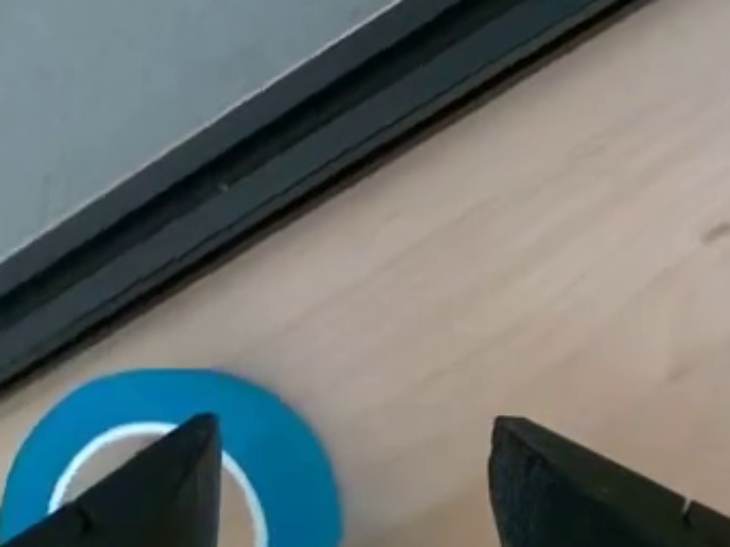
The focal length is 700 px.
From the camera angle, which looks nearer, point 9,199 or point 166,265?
point 166,265

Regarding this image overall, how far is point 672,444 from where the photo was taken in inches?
5.19

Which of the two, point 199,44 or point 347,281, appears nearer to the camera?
point 347,281

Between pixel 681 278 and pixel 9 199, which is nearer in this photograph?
pixel 681 278

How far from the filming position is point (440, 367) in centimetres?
13.8

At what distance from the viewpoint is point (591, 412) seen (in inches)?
5.28

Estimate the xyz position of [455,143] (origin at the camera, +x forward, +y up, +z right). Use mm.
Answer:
(144, 26, 17)

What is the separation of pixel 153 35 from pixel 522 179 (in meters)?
1.06

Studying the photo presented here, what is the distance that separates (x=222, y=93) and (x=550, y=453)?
3.363 feet

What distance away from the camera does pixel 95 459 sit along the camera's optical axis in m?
0.12

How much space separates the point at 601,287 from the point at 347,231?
5.0cm

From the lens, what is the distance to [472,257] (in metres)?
0.14

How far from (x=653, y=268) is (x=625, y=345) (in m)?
0.01

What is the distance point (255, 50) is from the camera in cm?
105.0

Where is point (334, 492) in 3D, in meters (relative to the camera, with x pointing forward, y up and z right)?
(0.134, -0.043, -0.006)

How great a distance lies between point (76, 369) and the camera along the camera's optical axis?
0.477 ft

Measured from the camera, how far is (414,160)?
14.4 cm

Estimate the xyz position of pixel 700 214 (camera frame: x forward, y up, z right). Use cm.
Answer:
(13.8, 1.1, 6.2)

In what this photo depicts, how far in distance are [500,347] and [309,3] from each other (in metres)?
1.01

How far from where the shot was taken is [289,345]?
141 mm

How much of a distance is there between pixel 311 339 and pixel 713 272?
7.6 centimetres
